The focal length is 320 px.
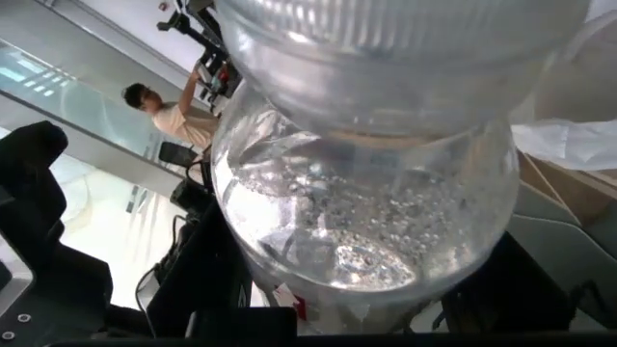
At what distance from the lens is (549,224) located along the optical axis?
0.929 metres

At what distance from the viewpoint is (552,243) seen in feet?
2.971

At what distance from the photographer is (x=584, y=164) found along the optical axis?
41.7 cm

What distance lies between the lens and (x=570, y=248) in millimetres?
867

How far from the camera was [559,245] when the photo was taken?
2.917 ft

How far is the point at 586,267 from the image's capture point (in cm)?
82.3

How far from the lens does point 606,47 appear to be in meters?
0.470
